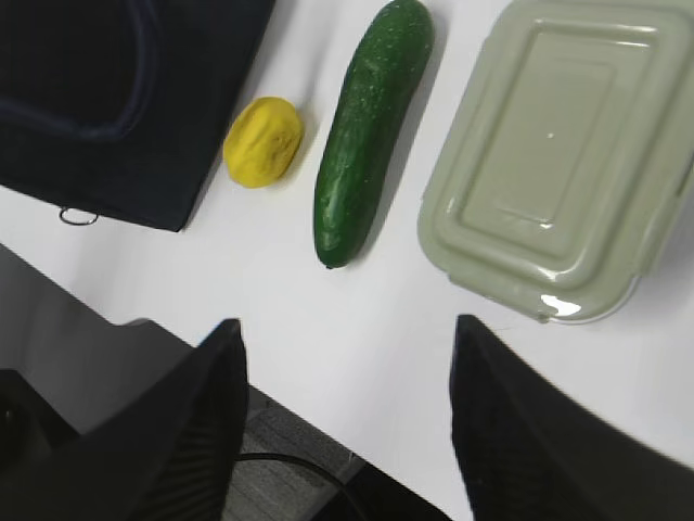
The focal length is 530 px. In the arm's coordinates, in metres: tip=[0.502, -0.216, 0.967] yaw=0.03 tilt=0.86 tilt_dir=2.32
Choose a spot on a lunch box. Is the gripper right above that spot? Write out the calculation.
Lunch box: pixel (558, 163)
Where the gripper would land: (563, 342)
Gap right in the image ≈ 0.018 m
Gap up in the image ≈ 0.076 m
Image right, in the arm's axes = (cos(yaw), sin(yaw)) = (cos(0.03), sin(0.03)) = (1.000, 0.030)
Image up, in the arm's axes = (-sin(yaw), cos(yaw)) = (-0.030, 1.000)
Move = gap right * image right + gap up * image up = 0.018 * (1.000, 0.030) + 0.076 * (-0.030, 1.000) = (0.016, 0.077) m
New position = tip + move = (0.502, -0.216) + (0.016, 0.077) = (0.518, -0.139) m
Length of the move = sqrt(0.016^2 + 0.077^2) = 0.079 m
Lined up (within 0.02 m)? 0.079 >= 0.02, so no
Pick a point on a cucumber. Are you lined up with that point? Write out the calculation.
Cucumber: pixel (371, 124)
Where the gripper would land: (563, 342)
Gap right in the image ≈ -0.094 m
Gap up in the image ≈ 0.132 m
Image right, in the arm's axes = (cos(yaw), sin(yaw)) = (cos(0.03), sin(0.03)) = (1.000, 0.030)
Image up, in the arm's axes = (-sin(yaw), cos(yaw)) = (-0.030, 1.000)
Move = gap right * image right + gap up * image up = -0.094 * (1.000, 0.030) + 0.132 * (-0.030, 1.000) = (-0.098, 0.129) m
New position = tip + move = (0.502, -0.216) + (-0.098, 0.129) = (0.404, -0.087) m
Length of the move = sqrt((-0.098)^2 + 0.129^2) = 0.162 m
Lined up (within 0.02 m)? 0.162 >= 0.02, so no
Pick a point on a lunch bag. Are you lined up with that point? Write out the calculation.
Lunch bag: pixel (120, 103)
Where the gripper would land: (563, 342)
Gap right in the image ≈ -0.226 m
Gap up in the image ≈ 0.150 m
Image right, in the arm's axes = (cos(yaw), sin(yaw)) = (cos(0.03), sin(0.03)) = (1.000, 0.030)
Image up, in the arm's axes = (-sin(yaw), cos(yaw)) = (-0.030, 1.000)
Move = gap right * image right + gap up * image up = -0.226 * (1.000, 0.030) + 0.150 * (-0.030, 1.000) = (-0.231, 0.143) m
New position = tip + move = (0.502, -0.216) + (-0.231, 0.143) = (0.271, -0.073) m
Length of the move = sqrt((-0.231)^2 + 0.143^2) = 0.272 m
Lined up (within 0.02 m)? 0.272 >= 0.02, so no
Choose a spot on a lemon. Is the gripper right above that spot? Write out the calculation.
Lemon: pixel (261, 142)
Where the gripper would land: (563, 342)
Gap right in the image ≈ -0.183 m
Gap up in the image ≈ 0.139 m
Image right, in the arm's axes = (cos(yaw), sin(yaw)) = (cos(0.03), sin(0.03)) = (1.000, 0.030)
Image up, in the arm's axes = (-sin(yaw), cos(yaw)) = (-0.030, 1.000)
Move = gap right * image right + gap up * image up = -0.183 * (1.000, 0.030) + 0.139 * (-0.030, 1.000) = (-0.187, 0.134) m
New position = tip + move = (0.502, -0.216) + (-0.187, 0.134) = (0.315, -0.082) m
Length of the move = sqrt((-0.187)^2 + 0.134^2) = 0.230 m
Lined up (within 0.02 m)? 0.230 >= 0.02, so no
